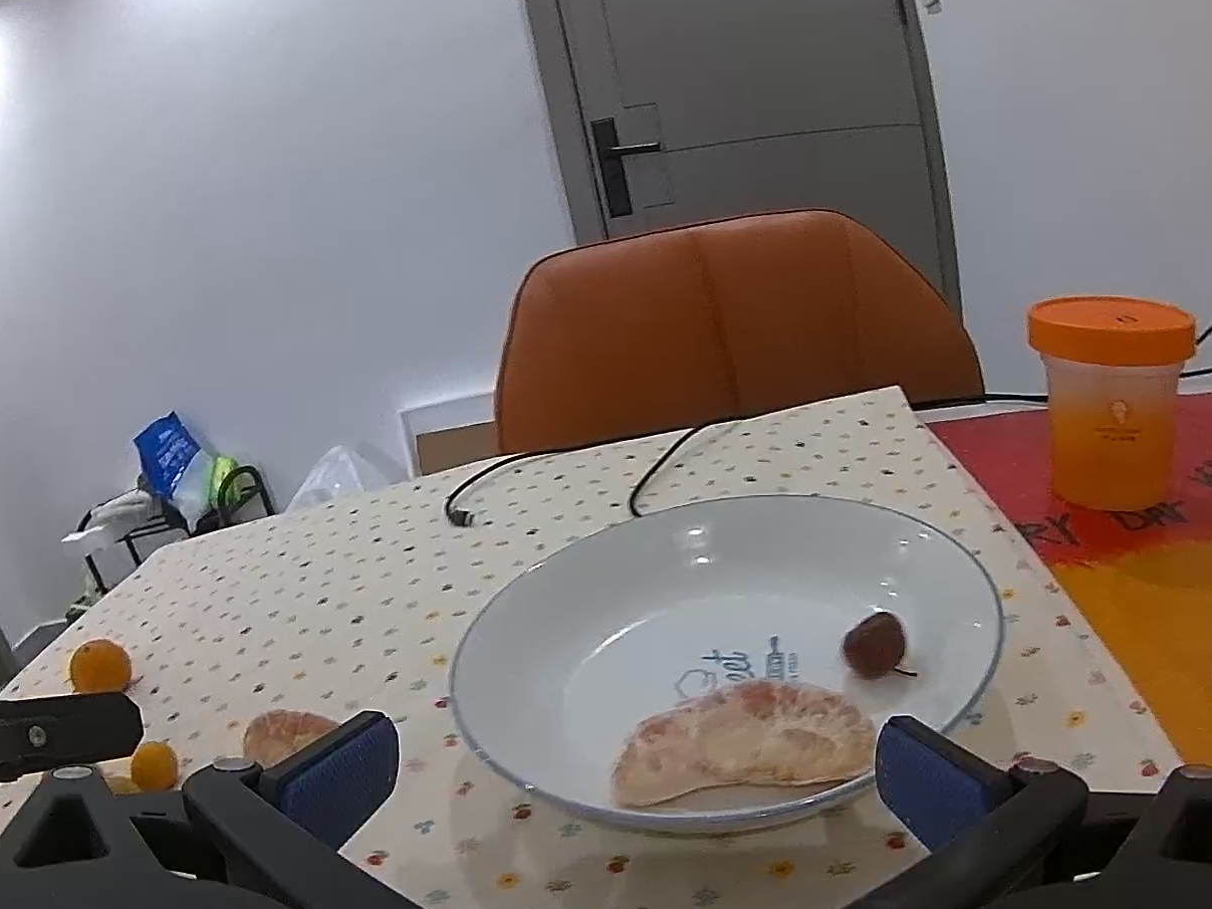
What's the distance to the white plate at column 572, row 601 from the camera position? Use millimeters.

336

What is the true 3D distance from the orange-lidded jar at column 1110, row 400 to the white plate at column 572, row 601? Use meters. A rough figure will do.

0.29

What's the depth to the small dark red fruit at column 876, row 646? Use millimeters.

260

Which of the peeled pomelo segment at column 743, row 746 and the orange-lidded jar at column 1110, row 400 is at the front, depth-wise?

peeled pomelo segment

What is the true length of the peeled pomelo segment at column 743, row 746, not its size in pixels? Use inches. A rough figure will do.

3

